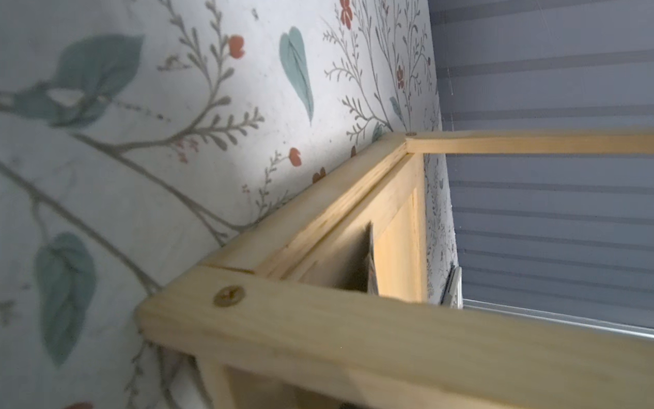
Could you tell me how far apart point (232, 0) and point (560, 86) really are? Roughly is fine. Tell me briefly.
Around 37 cm, point to point.
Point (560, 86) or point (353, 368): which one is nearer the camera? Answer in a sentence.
Point (353, 368) is nearer.
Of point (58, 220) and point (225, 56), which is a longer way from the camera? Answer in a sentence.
Point (225, 56) is more distant.
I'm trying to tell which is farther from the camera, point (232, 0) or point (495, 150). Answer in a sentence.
Point (495, 150) is deeper.
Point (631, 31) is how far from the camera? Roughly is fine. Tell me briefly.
Somewhere near 29 cm.
